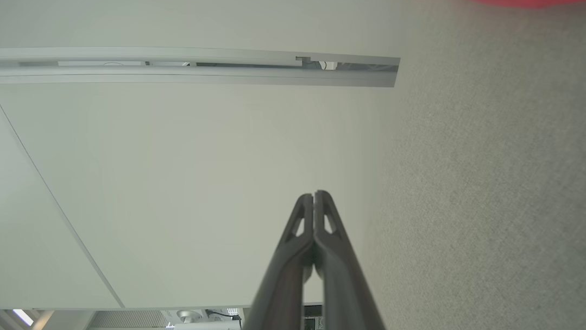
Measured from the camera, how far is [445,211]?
8.73 inches

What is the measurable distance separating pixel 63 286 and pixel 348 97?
1.211 metres

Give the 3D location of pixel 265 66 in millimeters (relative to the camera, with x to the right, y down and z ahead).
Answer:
(-63, -226, 618)

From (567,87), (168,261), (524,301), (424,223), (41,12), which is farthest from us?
(168,261)

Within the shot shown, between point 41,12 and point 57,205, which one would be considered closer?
point 41,12

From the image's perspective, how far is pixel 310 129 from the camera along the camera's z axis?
684 mm

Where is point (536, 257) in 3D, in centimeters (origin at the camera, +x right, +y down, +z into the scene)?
(12.7, 4.9, 13.1)

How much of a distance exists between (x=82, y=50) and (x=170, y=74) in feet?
0.540

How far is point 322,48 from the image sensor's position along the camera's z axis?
23.15 inches

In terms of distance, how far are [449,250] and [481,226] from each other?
5.0 centimetres

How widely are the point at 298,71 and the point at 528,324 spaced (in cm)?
57.3

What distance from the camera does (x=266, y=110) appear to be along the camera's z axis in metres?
0.654

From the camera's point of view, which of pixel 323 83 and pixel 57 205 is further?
pixel 57 205

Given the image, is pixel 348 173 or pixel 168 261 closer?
pixel 348 173

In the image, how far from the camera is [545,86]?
12.4cm

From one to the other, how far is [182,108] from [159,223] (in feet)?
1.333

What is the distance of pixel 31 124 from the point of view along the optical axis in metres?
0.677

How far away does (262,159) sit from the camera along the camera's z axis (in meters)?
0.731

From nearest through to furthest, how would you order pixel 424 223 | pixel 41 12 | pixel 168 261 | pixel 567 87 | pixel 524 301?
1. pixel 567 87
2. pixel 524 301
3. pixel 424 223
4. pixel 41 12
5. pixel 168 261

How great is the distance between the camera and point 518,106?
0.465 ft

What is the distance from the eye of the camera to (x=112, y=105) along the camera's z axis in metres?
0.649

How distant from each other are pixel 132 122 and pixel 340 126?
0.509m

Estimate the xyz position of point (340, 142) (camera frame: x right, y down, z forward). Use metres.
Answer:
(0.127, -0.058, 0.707)
